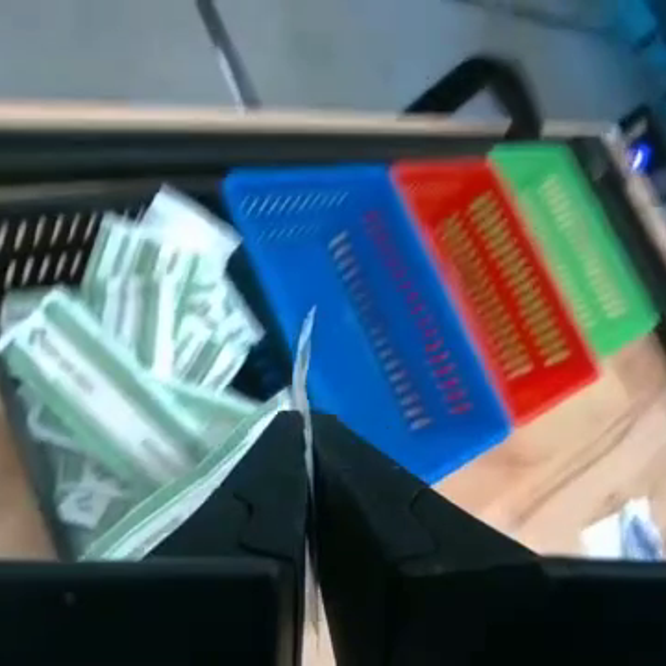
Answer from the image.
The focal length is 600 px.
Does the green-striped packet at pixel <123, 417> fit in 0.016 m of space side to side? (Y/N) N.
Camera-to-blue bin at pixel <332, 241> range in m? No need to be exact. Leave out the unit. 0.35
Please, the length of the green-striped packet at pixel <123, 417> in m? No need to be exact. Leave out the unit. 0.07
